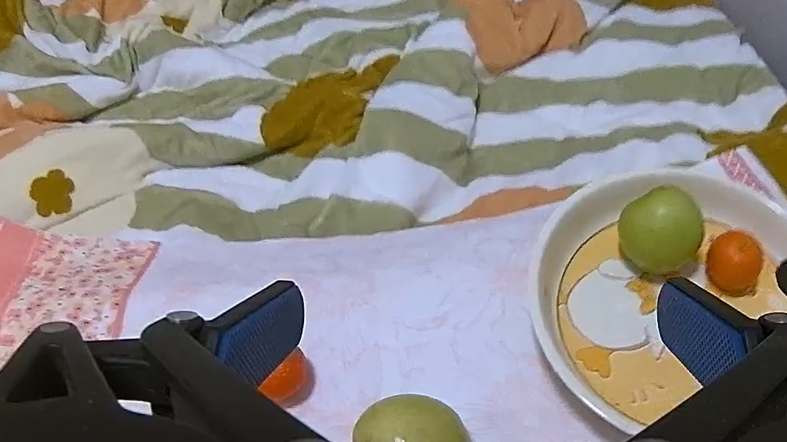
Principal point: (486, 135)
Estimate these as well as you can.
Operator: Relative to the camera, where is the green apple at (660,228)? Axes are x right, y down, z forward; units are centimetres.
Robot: (10.5, 4.4, 33.3)
